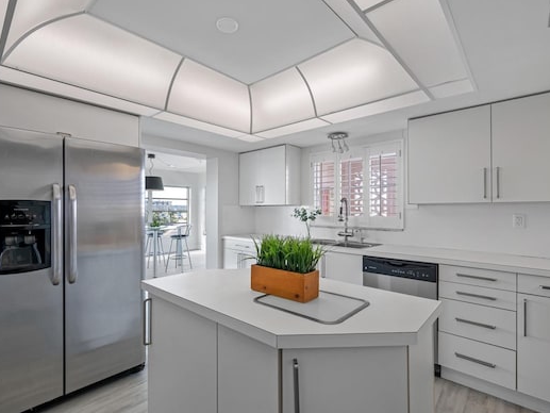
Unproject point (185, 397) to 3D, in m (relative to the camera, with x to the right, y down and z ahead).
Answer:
(-0.43, 0.92, 1.45)

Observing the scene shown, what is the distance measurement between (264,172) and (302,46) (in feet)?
7.21

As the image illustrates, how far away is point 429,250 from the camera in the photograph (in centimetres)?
281

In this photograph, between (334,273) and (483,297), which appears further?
(334,273)

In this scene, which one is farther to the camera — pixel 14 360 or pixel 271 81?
pixel 271 81

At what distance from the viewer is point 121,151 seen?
2.41 meters

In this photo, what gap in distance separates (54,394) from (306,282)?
2051mm

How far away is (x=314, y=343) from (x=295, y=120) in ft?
7.63

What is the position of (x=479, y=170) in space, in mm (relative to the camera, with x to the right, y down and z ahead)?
(1745, -304, 2492)

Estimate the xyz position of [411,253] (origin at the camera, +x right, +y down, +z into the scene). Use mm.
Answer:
(1212, 420, 2613)

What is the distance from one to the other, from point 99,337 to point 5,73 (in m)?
1.90

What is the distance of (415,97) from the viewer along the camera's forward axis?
2270mm

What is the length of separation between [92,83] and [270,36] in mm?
1341

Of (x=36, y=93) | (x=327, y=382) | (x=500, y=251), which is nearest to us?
(x=327, y=382)

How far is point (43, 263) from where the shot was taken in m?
2.06

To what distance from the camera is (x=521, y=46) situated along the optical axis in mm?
1564

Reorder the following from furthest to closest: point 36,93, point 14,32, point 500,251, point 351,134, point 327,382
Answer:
1. point 351,134
2. point 500,251
3. point 36,93
4. point 14,32
5. point 327,382

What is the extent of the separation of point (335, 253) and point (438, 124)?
1.58 m

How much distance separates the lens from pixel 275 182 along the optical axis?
13.3 ft

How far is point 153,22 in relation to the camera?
191cm

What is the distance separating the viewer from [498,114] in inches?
93.7

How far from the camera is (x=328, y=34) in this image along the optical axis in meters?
2.01

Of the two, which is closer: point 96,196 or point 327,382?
point 327,382
